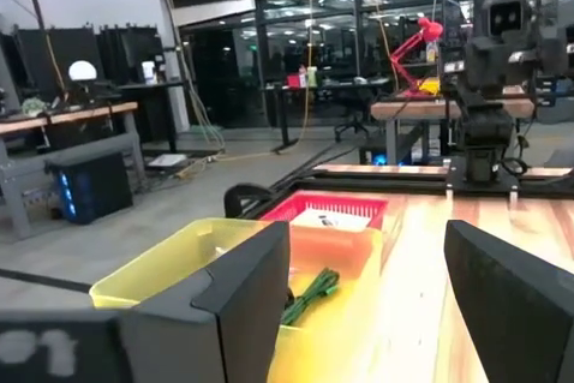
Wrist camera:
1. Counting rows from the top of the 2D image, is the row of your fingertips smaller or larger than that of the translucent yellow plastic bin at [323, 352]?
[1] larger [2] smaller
2
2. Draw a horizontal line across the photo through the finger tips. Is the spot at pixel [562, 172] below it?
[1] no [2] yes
1
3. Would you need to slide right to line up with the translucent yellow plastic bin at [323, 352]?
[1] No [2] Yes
1
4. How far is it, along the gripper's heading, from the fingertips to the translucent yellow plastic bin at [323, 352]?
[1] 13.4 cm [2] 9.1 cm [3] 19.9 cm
1
